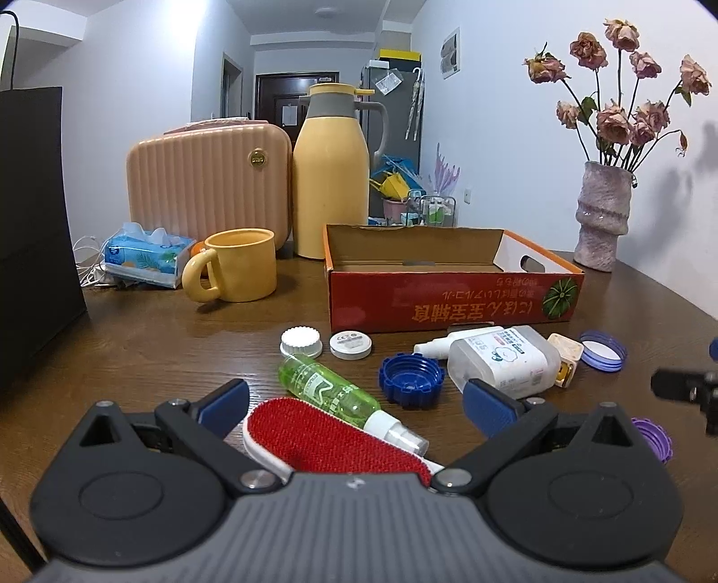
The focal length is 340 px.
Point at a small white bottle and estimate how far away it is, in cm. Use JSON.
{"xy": [517, 361], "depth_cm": 24.5}
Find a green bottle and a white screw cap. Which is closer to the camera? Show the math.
Green bottle: at (310, 381), depth ≈ 24.1 cm
White screw cap: at (303, 339), depth ≈ 32.0 cm
Compare the depths: 24.1 < 32.0
Answer: green bottle
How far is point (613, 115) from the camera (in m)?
0.385
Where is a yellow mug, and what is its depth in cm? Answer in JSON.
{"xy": [240, 260], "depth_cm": 40.0}
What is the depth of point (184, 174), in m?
0.493
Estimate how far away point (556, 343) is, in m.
0.286
